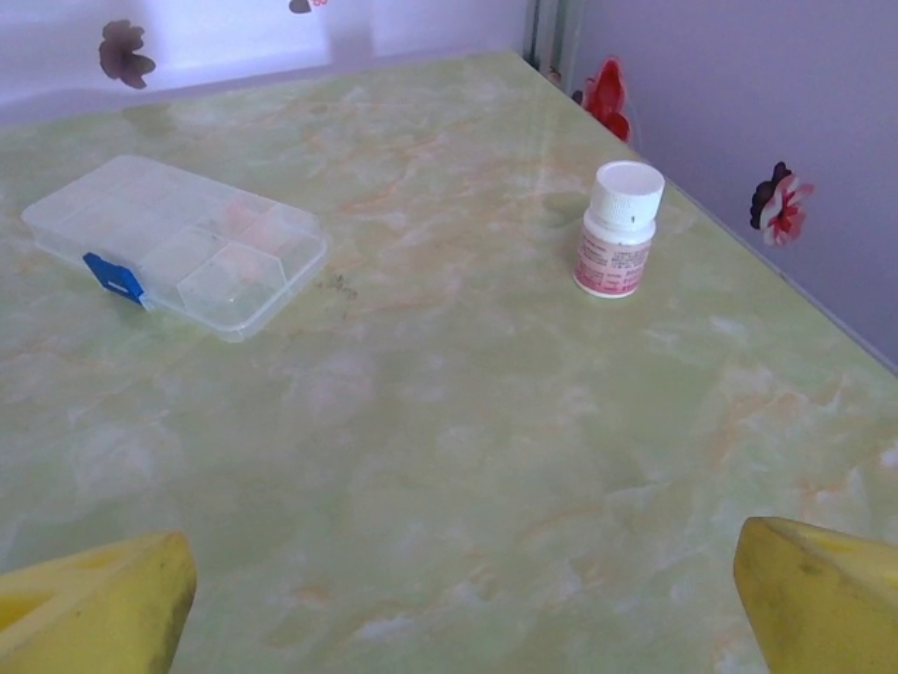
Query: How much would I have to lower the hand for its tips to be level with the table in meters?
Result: 0.070 m
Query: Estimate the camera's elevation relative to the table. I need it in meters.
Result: 0.164 m
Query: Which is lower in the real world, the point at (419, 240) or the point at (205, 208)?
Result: the point at (419, 240)
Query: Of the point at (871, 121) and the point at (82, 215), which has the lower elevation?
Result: the point at (82, 215)
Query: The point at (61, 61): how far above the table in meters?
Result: 0.023 m
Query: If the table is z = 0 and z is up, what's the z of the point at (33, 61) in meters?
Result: 0.025 m
